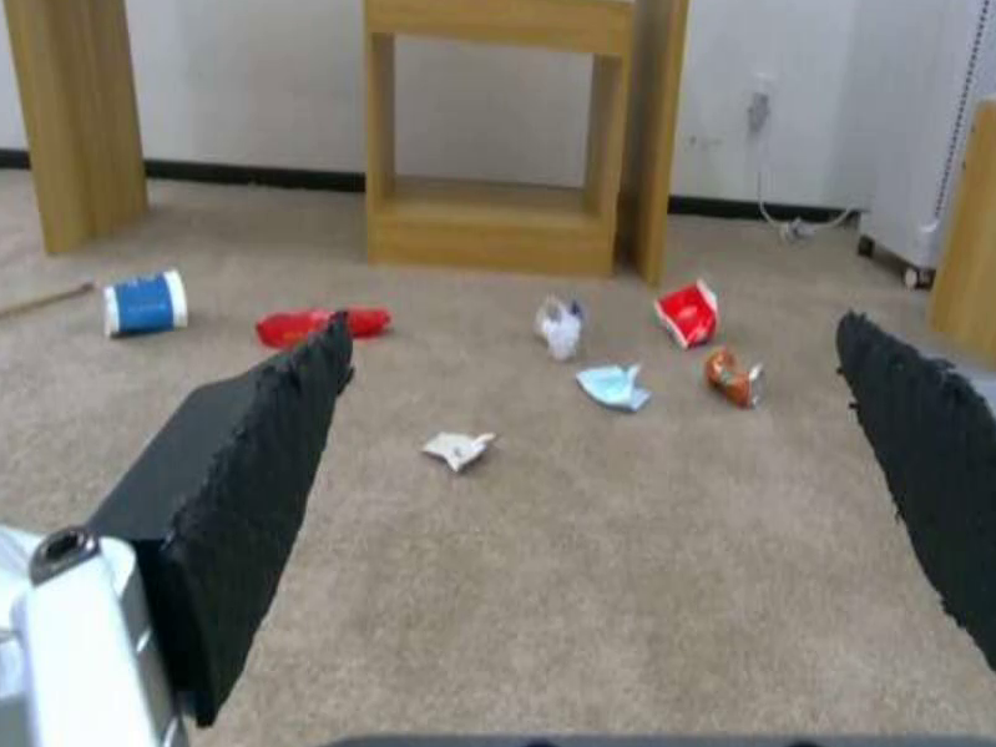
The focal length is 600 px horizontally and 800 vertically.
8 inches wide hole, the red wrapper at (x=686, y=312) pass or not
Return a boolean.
True
